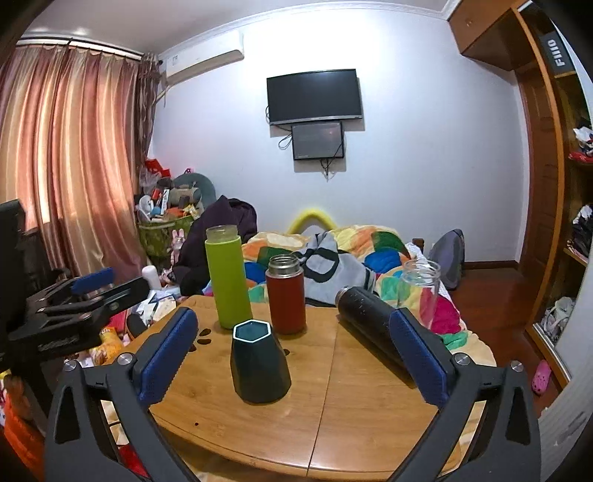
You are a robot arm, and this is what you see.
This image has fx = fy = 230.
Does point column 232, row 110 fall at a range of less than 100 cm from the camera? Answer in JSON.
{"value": false}

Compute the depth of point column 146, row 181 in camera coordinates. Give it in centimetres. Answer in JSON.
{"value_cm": 187.9}

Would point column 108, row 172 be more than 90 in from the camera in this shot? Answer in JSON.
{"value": false}

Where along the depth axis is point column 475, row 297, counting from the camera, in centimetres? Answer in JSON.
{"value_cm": 131.1}

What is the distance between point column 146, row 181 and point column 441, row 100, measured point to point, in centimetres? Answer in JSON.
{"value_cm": 279.9}

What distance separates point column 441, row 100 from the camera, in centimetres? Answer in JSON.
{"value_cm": 131.2}

